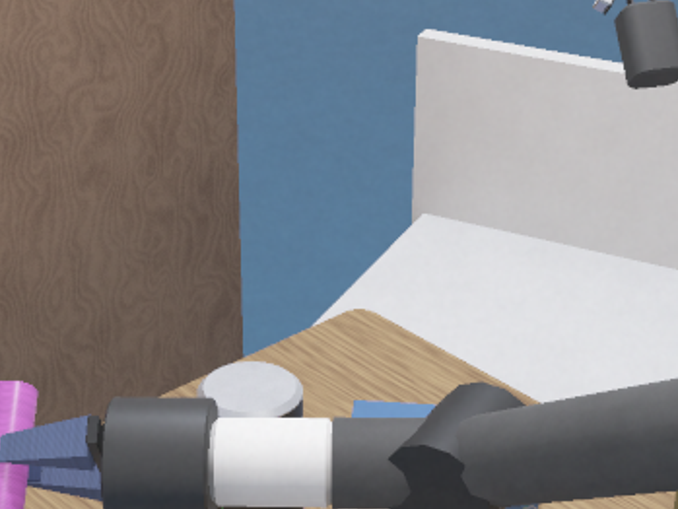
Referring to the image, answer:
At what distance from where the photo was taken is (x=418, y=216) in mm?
1517

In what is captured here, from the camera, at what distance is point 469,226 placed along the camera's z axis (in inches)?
58.69

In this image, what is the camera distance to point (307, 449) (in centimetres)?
87.4

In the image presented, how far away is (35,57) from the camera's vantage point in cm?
126.3

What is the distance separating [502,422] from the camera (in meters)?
0.829

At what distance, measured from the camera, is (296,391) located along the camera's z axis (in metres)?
1.026

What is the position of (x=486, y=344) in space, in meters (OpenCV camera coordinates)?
(0.117, 0.071, 1.311)

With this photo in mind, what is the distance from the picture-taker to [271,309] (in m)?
2.738

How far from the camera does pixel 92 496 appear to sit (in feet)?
3.020

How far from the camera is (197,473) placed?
86.4 centimetres
